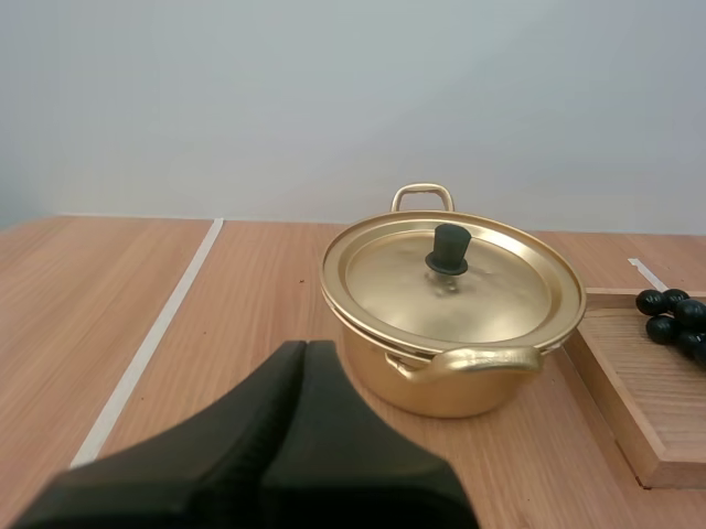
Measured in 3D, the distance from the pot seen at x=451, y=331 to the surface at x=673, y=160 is 38.6 centimetres.
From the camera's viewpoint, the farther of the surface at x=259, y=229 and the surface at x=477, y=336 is the surface at x=259, y=229.
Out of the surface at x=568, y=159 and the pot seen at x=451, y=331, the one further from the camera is the surface at x=568, y=159.
